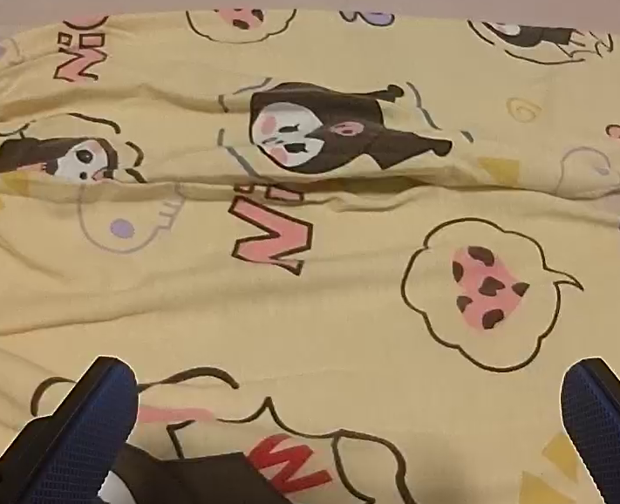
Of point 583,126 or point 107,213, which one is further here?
point 583,126

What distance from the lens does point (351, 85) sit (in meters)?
0.326

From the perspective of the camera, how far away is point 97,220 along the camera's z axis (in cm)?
25.2

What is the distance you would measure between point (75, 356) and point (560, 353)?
21.5 cm

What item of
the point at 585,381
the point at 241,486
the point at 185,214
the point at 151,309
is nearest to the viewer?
the point at 585,381

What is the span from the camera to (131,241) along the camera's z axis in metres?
0.247

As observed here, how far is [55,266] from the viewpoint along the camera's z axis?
234mm

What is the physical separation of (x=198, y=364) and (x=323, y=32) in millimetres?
251

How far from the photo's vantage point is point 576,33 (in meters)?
0.404

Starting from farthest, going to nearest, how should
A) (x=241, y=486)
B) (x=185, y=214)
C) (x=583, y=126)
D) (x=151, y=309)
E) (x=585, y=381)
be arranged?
(x=583, y=126) > (x=185, y=214) > (x=151, y=309) > (x=241, y=486) > (x=585, y=381)

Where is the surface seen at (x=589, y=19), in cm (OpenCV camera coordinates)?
(26.1, -21.7, 42.6)

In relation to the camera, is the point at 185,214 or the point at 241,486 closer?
the point at 241,486

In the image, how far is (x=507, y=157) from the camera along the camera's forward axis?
0.268 metres

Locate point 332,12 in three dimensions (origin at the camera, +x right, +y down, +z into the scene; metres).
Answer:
(0.015, -0.177, 0.374)

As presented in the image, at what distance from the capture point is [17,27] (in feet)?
1.117

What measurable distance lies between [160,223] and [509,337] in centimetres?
17.2

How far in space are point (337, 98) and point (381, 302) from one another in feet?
0.407

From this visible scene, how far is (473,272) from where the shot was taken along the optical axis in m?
0.251

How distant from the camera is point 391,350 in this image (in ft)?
0.741

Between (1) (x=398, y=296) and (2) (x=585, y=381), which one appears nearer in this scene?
(2) (x=585, y=381)

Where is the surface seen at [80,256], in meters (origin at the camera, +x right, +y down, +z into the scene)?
(-0.108, 0.004, 0.239)

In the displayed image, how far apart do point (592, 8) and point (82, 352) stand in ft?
1.705

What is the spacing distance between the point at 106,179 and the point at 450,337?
180 millimetres
